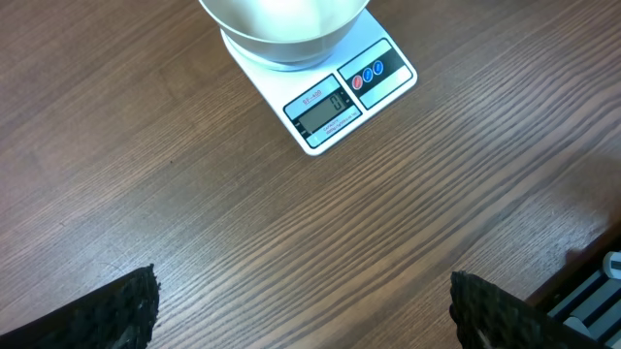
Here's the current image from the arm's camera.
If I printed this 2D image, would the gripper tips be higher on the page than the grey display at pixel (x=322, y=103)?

No.

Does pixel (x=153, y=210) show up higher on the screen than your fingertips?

Yes.

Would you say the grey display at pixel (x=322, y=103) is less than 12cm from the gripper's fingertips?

No.

